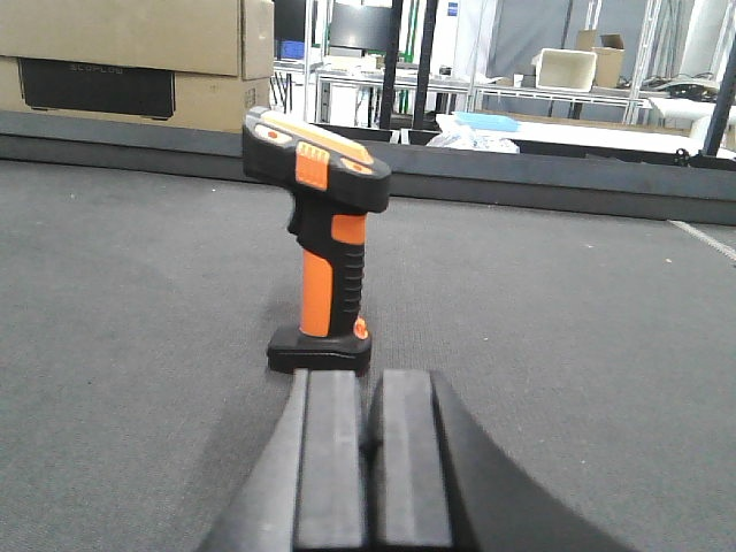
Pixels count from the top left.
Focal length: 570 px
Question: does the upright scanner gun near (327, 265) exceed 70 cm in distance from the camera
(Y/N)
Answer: N.

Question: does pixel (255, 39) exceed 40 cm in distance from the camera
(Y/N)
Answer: Y.

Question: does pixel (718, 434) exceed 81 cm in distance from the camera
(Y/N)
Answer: N.

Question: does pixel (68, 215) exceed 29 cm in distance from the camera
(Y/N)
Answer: Y.

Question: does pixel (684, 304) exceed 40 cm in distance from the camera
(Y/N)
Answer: Y.

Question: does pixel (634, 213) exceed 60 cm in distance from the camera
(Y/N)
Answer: Y.

